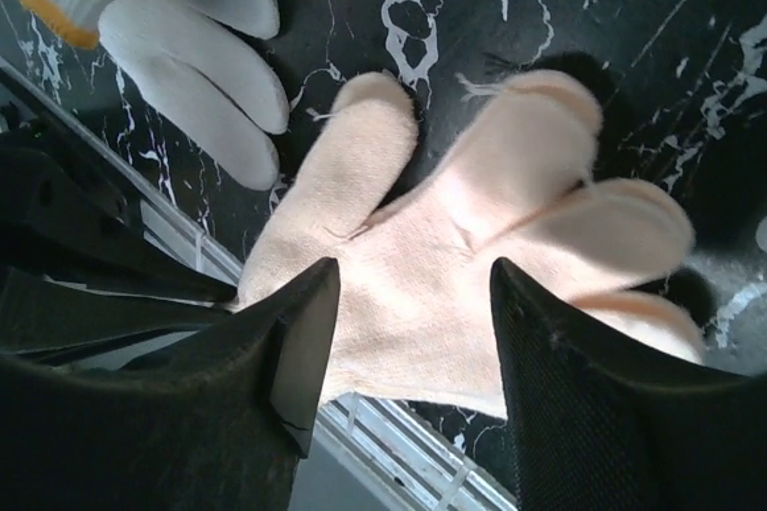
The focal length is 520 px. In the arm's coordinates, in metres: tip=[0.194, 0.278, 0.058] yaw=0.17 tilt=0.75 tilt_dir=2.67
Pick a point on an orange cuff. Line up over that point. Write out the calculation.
Orange cuff: pixel (54, 7)
Going straight down, the gripper lands at: (467, 229)
Offset right in the image ≈ -0.151 m
Offset up in the image ≈ 0.065 m
Image right, in the arm's axes = (cos(yaw), sin(yaw)) = (cos(0.17), sin(0.17)) = (0.986, 0.169)
Image up, in the arm's axes = (-sin(yaw), cos(yaw)) = (-0.169, 0.986)
Move = offset right · image right + offset up · image up = -0.151 · (0.986, 0.169) + 0.065 · (-0.169, 0.986) = (-0.160, 0.039) m
Target = tip + move = (0.194, 0.278) + (-0.160, 0.039) = (0.034, 0.317) m
Distance to move = √((-0.160)² + 0.039²) = 0.165 m
Lined up already (within 0.02 m)? 0.165 ≥ 0.02, so no
